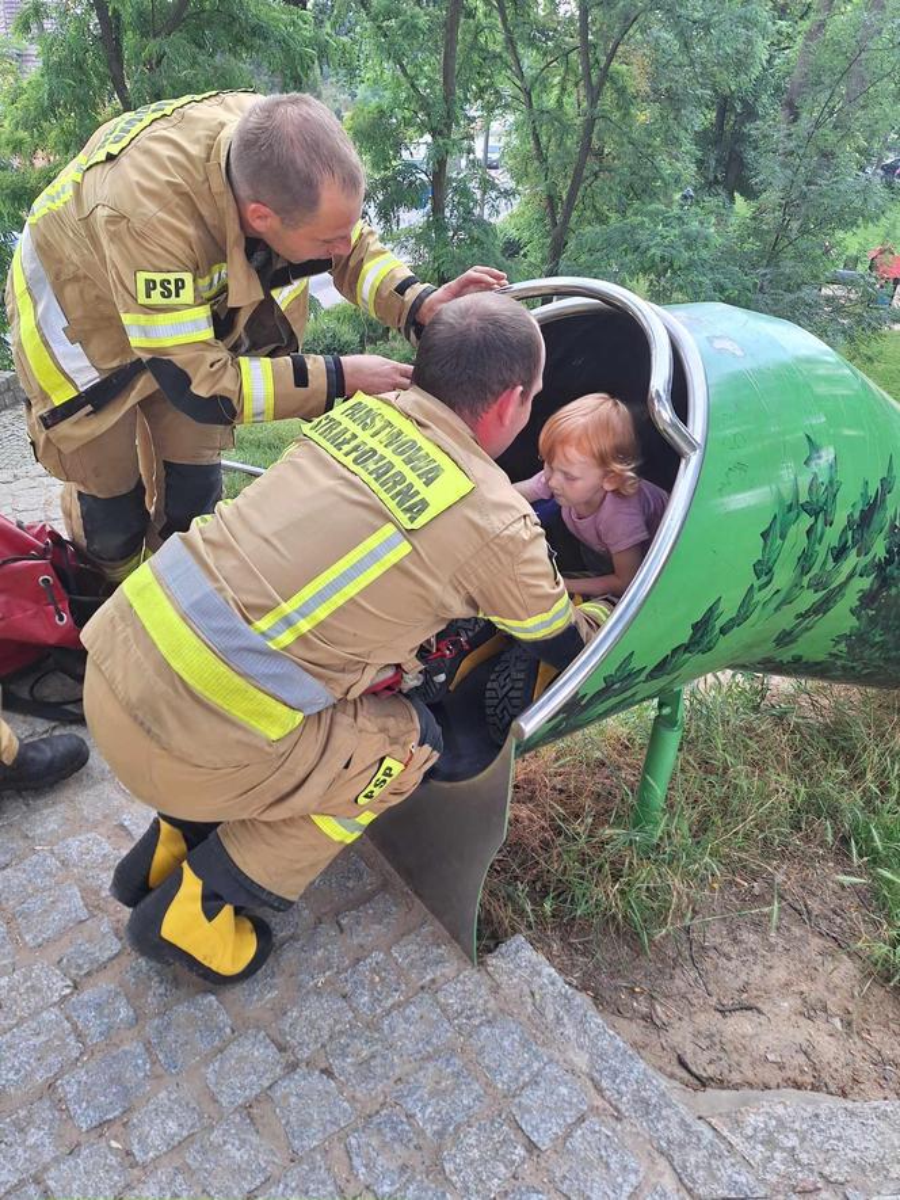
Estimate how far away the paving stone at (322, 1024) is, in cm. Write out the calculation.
Edges: (285, 1045), (344, 998)
Physical span ~ 16.5 cm
Span in the image = sqrt((344 - 285)**2 + (1045 - 998)**2) = 75 px
Focal length ~ 920 px
Depth = focal length * physical span / span in the image = 920 * 16.5 / 75 = 202.4 cm
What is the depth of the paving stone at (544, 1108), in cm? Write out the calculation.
Edges: (575, 1078), (522, 1132)
Physical span ~ 15.2 cm
Span in the image = sqrt((575 - 522)**2 + (1132 - 1078)**2) = 76 px
Depth = focal length * physical span / span in the image = 920 * 15.2 / 76 = 184.0 cm
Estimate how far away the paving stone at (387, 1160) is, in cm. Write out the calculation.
Edges: (388, 1108), (388, 1199)
Physical span ~ 17.8 cm
Span in the image = 1199 - 1108 = 91 px
Depth = focal length * physical span / span in the image = 920 * 17.8 / 91 = 180.0 cm
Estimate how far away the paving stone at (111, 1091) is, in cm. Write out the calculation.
Edges: (65, 1105), (150, 1062)
Physical span ~ 18.9 cm
Span in the image = sqrt((150 - 65)**2 + (1105 - 1062)**2) = 95 px
Depth = focal length * physical span / span in the image = 920 * 18.9 / 95 = 183.0 cm
